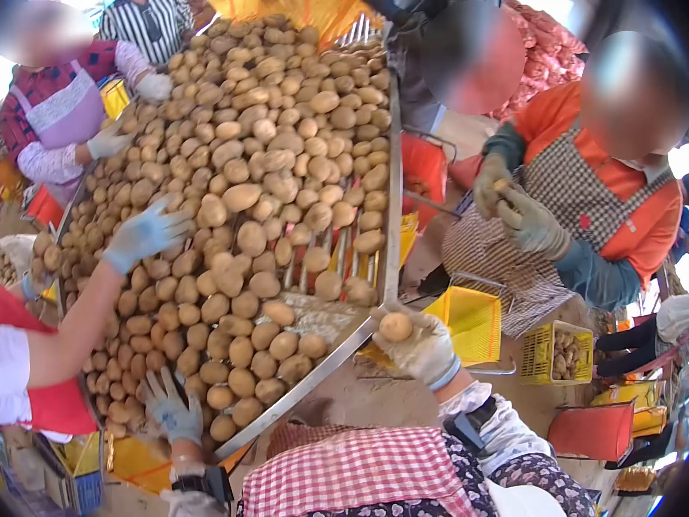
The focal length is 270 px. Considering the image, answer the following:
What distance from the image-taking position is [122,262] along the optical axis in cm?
35.3

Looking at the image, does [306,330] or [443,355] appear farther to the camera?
[306,330]

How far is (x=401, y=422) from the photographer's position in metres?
1.081

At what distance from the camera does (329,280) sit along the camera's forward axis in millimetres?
508

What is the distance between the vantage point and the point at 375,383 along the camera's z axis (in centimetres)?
114.5

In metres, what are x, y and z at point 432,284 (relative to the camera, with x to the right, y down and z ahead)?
(0.422, 0.120, 1.208)

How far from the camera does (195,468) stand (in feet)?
0.912

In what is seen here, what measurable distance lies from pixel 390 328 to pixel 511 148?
46.0cm

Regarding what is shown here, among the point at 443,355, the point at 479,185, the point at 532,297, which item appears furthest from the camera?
the point at 532,297

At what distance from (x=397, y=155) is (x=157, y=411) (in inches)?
30.90

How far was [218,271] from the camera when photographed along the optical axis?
1.486 ft

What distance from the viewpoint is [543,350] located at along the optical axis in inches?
42.71

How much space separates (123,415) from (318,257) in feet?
1.959

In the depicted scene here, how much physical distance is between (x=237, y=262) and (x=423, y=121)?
0.834 metres

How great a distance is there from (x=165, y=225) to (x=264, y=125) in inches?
12.11

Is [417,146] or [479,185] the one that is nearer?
[479,185]

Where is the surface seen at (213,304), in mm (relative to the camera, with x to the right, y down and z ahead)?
(-252, 88, 461)

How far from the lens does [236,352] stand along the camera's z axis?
437 millimetres

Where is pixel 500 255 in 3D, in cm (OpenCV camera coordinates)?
(41.7, -1.0, 62.0)

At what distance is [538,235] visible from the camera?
0.332 m

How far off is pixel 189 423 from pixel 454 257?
86.2 centimetres

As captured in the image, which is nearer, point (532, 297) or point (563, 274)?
point (563, 274)

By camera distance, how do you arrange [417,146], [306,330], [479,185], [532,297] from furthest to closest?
[417,146] → [532,297] → [306,330] → [479,185]
